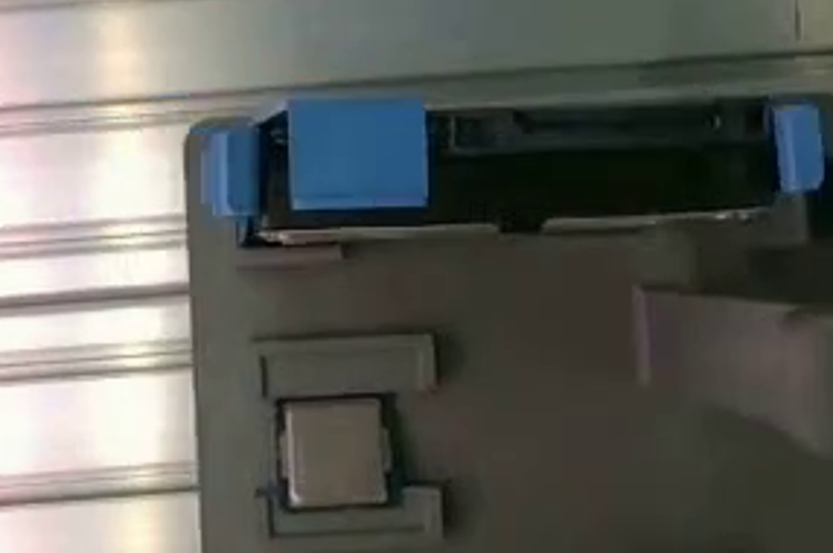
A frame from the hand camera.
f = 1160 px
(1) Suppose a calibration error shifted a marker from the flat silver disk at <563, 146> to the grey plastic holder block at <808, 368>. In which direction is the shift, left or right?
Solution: right
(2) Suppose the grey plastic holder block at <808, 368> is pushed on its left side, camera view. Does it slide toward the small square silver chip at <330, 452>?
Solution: no
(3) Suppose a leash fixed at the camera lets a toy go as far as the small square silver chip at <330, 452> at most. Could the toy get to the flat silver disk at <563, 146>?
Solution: yes
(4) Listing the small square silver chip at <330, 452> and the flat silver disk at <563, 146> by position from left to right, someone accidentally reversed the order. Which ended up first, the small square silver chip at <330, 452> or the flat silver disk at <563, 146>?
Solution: the flat silver disk
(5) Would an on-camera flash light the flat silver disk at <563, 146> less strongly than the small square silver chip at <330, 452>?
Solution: no
